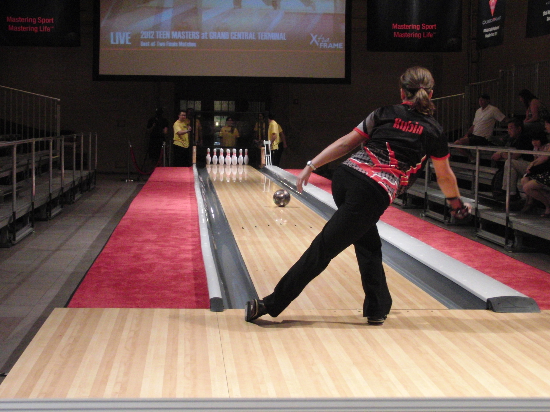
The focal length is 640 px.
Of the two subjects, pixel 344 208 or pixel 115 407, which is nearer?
pixel 115 407

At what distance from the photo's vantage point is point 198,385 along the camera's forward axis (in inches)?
80.1

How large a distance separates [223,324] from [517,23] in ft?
33.6

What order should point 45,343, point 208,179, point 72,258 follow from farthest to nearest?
point 208,179
point 72,258
point 45,343

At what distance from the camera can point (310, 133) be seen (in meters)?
14.6

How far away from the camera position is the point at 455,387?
2060 mm

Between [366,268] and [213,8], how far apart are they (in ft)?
29.2

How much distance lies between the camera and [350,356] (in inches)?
92.4

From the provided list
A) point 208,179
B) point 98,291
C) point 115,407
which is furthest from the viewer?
point 208,179

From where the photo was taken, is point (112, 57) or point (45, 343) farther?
point (112, 57)

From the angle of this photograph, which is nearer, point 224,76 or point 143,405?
point 143,405

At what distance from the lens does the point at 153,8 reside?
10587 mm

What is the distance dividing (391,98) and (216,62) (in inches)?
205

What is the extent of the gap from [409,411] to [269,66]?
10.2m

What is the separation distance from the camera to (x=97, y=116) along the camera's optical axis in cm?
1413

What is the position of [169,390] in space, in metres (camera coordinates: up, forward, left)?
(-0.57, 1.99, 0.33)

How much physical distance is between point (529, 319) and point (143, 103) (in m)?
12.4

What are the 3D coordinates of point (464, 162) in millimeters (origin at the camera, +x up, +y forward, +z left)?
(647, 9576, -2819)

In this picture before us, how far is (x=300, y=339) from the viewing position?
2541 mm

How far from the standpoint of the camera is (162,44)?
1074cm

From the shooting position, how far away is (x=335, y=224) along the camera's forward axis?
2.54 meters

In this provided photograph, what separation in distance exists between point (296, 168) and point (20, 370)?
1284 cm

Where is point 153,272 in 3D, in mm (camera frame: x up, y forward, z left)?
(-429, 4145, 785)
